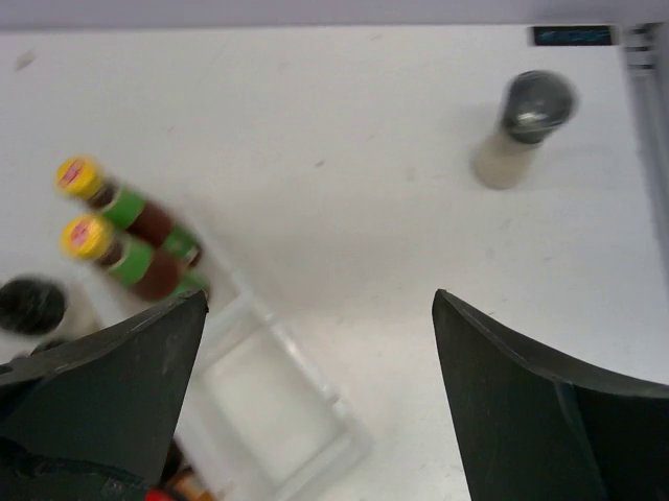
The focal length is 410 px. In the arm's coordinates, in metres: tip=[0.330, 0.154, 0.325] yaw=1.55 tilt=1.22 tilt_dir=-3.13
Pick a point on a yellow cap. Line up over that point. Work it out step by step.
Yellow cap: at (87, 237)
Going straight down, the gripper lands at: (353, 363)
Error right in the picture: about -0.181 m
Error up in the picture: about 0.073 m
Picture right, in the arm's axes = (cos(yaw), sin(yaw)) = (cos(1.55), sin(1.55)) = (0.021, 1.000)
Picture up, in the arm's axes = (-sin(yaw), cos(yaw)) = (-1.000, 0.021)
Move = error right * picture right + error up * picture up = -0.181 * (0.021, 1.000) + 0.073 * (-1.000, 0.021) = (-0.077, -0.179) m
Goal = tip + move = (0.330, 0.154) + (-0.077, -0.179) = (0.253, -0.025) m
Length of the move = sqrt((-0.077)^2 + (-0.179)^2) = 0.195 m
Lined up to begin with (within 0.02 m)? 0.195 >= 0.02, so no
